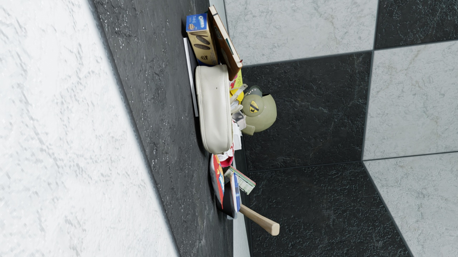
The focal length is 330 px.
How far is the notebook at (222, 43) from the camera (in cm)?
88.3
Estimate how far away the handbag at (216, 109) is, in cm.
90.1
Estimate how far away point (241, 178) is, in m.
1.20
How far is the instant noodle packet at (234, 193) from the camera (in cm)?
106.1
